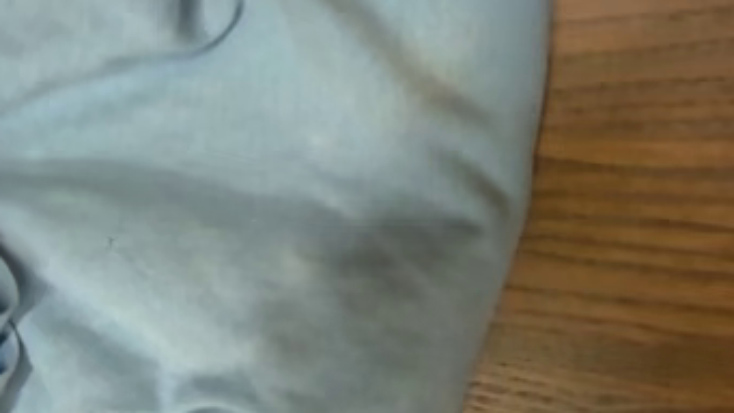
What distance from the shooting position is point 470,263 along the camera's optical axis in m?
0.200

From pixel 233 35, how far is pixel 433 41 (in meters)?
0.054

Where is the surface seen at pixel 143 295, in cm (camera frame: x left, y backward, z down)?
(6.6, -20.1, 2.6)

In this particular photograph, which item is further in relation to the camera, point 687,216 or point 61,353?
point 61,353

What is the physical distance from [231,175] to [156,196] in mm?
24

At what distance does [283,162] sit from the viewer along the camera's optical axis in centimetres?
19.9

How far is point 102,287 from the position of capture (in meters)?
0.202

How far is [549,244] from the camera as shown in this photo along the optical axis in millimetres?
195

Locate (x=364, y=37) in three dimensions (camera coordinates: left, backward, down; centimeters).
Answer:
(0.1, -19.3, -4.5)

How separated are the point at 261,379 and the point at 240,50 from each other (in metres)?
0.093

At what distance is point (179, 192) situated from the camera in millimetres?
203

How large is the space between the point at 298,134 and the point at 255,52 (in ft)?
0.082

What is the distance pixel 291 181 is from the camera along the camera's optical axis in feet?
0.654

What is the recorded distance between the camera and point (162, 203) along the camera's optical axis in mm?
203

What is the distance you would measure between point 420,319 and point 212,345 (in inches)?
2.42

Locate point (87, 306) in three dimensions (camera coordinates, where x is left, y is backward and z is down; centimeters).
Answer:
(8.5, -20.5, 3.0)

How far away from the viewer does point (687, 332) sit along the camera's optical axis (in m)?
0.192

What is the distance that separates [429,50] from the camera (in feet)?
0.629

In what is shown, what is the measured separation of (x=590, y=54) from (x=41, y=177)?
0.159m
